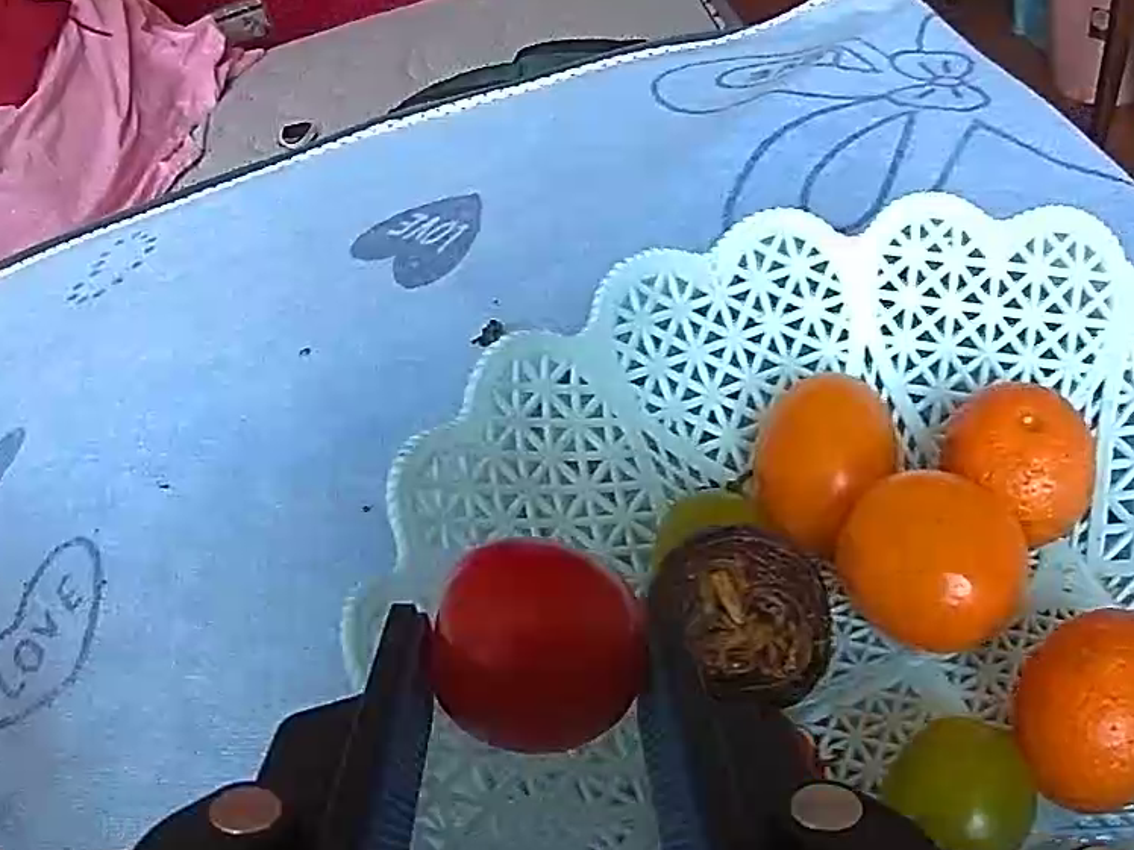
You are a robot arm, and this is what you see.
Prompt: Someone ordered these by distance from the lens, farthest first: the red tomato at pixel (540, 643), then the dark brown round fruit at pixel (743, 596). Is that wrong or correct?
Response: wrong

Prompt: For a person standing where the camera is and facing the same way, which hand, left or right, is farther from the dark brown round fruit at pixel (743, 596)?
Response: left

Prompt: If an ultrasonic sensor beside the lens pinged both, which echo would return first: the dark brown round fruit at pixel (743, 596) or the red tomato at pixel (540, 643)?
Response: the red tomato

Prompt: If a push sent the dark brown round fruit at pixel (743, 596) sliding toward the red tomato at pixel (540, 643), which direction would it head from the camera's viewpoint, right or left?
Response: left

